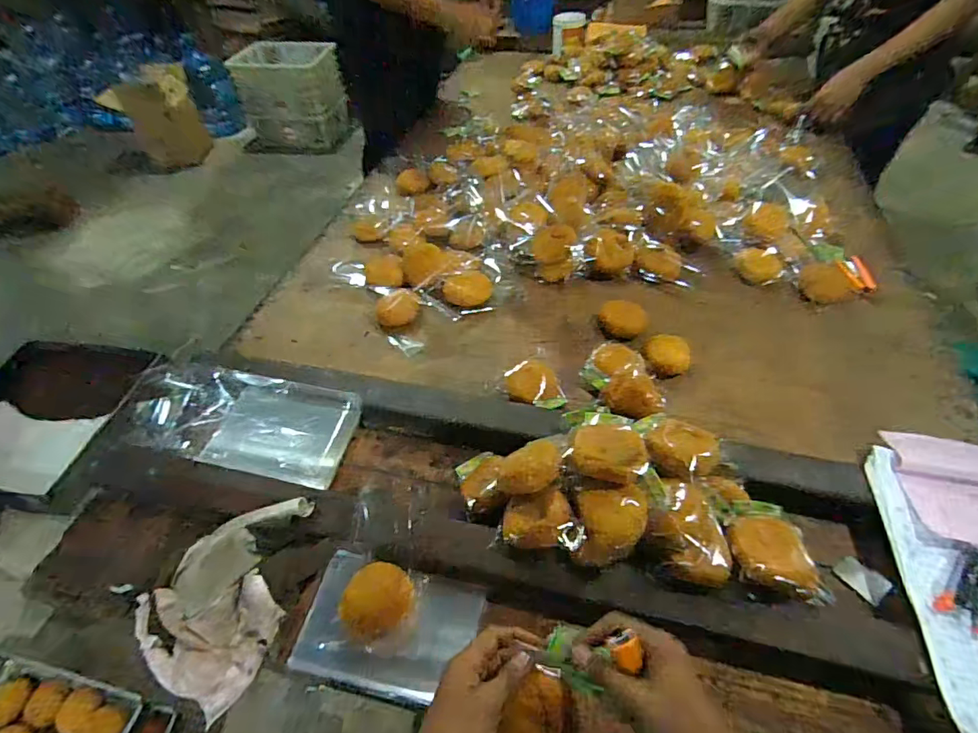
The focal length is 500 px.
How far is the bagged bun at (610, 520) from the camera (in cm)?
53.5
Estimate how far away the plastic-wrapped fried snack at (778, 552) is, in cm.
56.4
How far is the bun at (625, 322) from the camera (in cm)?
85.7
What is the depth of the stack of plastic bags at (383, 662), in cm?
55.3
